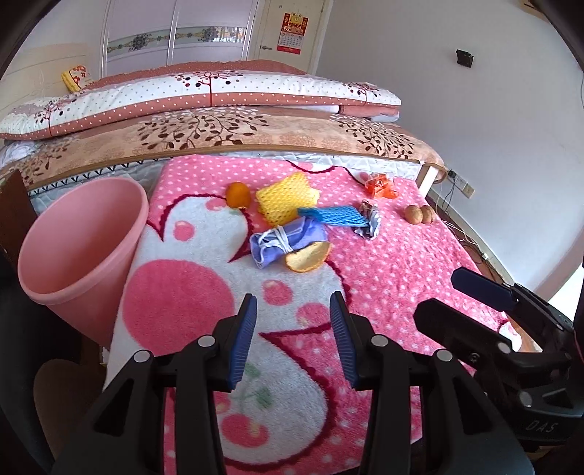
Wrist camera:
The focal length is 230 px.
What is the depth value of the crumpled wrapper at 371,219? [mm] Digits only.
300
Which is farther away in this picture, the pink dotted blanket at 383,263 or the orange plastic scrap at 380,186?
orange plastic scrap
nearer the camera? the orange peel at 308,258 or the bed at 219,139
orange peel
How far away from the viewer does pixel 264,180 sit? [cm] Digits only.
35.9
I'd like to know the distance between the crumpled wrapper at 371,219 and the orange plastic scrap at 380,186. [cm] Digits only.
10.7
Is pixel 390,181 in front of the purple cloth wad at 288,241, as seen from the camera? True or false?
False.
